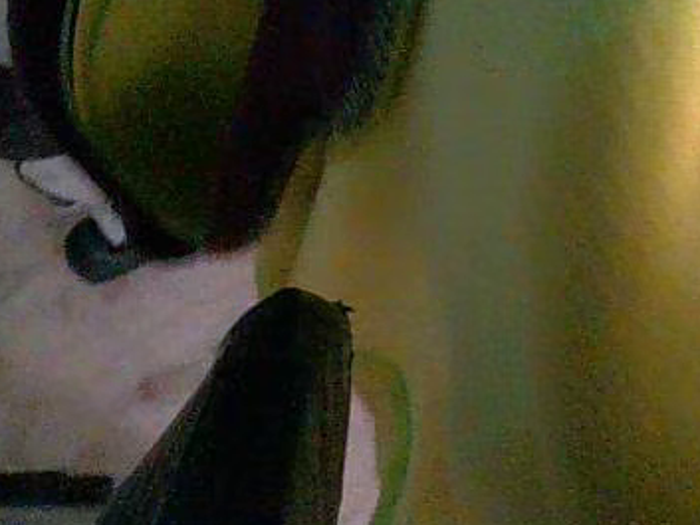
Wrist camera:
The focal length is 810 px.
Of the spot at column 629, row 438 and the spot at column 6, row 278, which lies nearer to the camera?
The spot at column 629, row 438.
what is distance of the spot at column 0, row 234 to the camera
30.2 inches.
At what distance from the camera does the spot at column 2, row 317 appear?
29.6 inches.
Can you tell me whether the spot at column 320, row 369 or the spot at column 685, row 333 is closer to the camera?
The spot at column 685, row 333.
What's the depth of the spot at column 0, row 329 in this frame?
29.5 inches.
